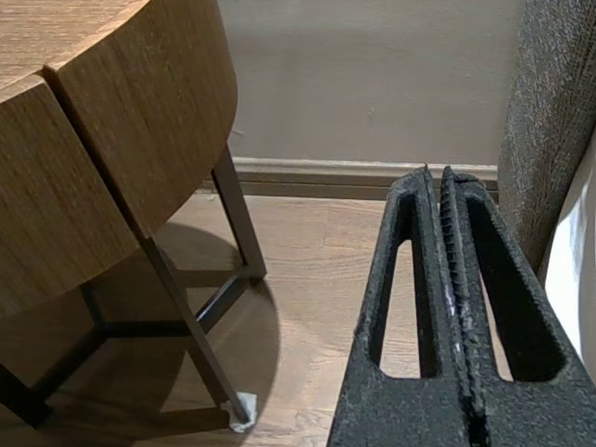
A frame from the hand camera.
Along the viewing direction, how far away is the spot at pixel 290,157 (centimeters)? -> 112.0 centimeters
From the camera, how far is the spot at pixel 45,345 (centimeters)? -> 99.7 centimeters
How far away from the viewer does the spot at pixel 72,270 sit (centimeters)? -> 41.3 centimeters
